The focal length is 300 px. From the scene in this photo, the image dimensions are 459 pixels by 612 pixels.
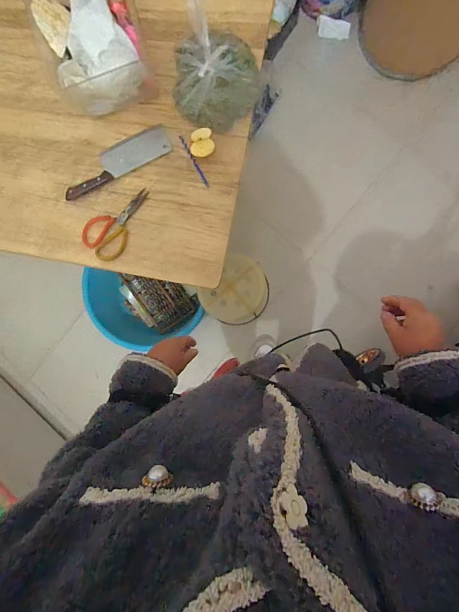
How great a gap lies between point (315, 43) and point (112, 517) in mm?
1699

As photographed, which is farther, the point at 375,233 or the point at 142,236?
the point at 375,233

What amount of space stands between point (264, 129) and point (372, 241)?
62.5cm

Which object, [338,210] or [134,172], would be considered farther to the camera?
[338,210]

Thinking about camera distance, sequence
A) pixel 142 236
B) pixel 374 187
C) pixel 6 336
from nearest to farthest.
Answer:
pixel 142 236 < pixel 374 187 < pixel 6 336

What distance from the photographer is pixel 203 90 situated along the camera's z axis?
0.70 metres

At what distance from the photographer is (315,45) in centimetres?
128.1

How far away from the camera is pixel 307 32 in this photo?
1.24 meters

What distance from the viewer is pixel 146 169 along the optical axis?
75.8 cm

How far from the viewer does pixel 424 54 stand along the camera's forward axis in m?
1.12

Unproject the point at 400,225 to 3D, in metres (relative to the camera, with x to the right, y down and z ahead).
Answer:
(0.661, -0.312, 1.177)

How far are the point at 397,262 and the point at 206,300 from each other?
2.560ft

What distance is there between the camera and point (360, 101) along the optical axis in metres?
1.33

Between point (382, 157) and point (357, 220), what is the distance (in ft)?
0.81

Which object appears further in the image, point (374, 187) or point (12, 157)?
point (374, 187)

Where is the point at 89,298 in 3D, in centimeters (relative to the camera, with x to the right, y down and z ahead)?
(-52.8, -2.8, 114.6)

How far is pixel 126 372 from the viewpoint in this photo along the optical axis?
442 millimetres

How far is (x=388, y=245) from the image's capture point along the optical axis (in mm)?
1198

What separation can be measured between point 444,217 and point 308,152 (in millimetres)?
570

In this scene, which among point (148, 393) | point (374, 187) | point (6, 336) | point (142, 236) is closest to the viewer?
point (148, 393)

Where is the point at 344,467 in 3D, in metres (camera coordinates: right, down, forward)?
(0.079, 0.111, 0.208)

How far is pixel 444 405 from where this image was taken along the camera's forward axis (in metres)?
0.34

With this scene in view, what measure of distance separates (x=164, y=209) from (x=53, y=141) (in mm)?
354
